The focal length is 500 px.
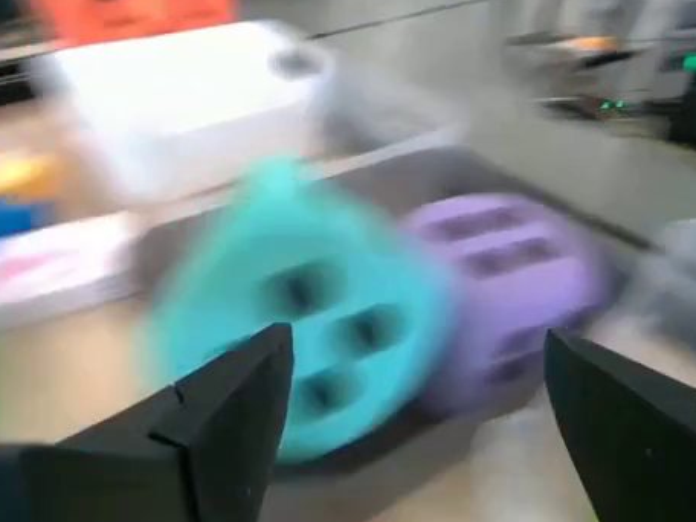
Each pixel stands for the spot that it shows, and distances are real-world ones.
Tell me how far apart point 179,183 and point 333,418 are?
26.8 centimetres

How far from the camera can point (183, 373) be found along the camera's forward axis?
0.149 meters

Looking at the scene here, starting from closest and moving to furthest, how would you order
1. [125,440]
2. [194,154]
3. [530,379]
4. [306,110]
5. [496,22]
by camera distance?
[125,440]
[530,379]
[194,154]
[306,110]
[496,22]

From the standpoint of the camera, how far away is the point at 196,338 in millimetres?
146

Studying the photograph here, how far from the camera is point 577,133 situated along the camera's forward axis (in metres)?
2.413

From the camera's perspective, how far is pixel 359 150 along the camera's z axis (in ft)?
1.390

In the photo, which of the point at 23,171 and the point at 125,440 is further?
the point at 23,171

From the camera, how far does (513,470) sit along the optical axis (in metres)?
0.223

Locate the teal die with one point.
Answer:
(299, 325)

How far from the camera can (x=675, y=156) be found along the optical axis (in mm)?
2241

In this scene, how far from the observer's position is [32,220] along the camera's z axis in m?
0.331

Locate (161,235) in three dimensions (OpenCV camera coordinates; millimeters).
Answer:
(-82, -11, 223)

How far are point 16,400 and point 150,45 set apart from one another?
30.9 cm

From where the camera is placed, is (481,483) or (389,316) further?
(481,483)

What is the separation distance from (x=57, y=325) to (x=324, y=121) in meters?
0.249

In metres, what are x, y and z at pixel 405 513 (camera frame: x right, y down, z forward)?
(0.024, 0.107, 0.210)

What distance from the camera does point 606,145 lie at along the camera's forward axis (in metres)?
2.319

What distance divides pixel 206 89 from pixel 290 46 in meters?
0.091
